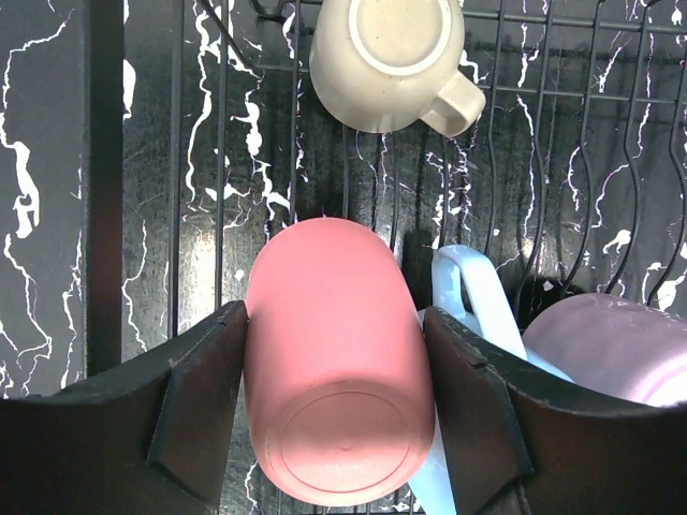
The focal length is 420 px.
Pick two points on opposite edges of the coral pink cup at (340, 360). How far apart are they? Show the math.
Physical size ~ 5.6 cm
Edges: (244, 372), (426, 351)
Size in the image = sqrt((426 - 244)**2 + (372 - 351)**2) = 183 px
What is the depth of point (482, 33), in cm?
23.7
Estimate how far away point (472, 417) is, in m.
0.099
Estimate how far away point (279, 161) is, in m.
0.238
